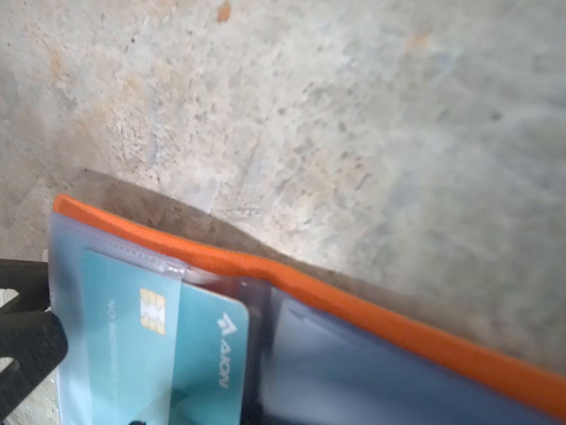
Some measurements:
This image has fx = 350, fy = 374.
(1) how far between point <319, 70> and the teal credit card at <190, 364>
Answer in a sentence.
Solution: My estimate is 68 millimeters.
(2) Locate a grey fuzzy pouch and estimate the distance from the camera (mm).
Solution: I can't see the grey fuzzy pouch here.
